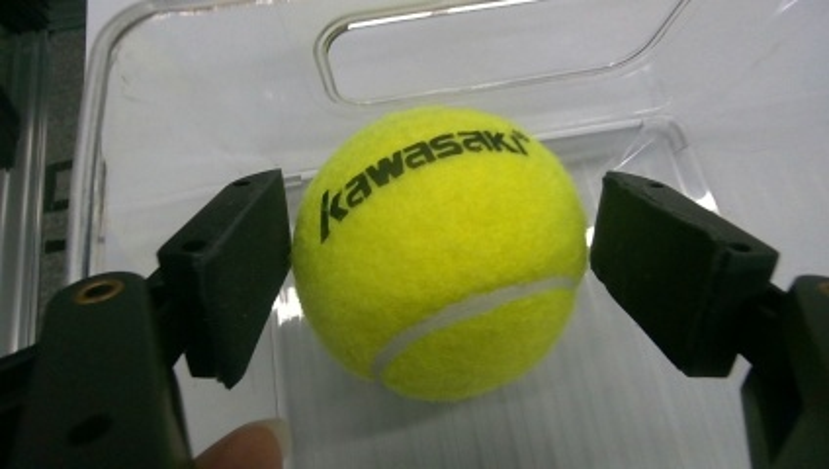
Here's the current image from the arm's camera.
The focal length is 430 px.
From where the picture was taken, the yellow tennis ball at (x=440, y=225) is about 65 mm away.
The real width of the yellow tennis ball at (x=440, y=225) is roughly 53 mm.
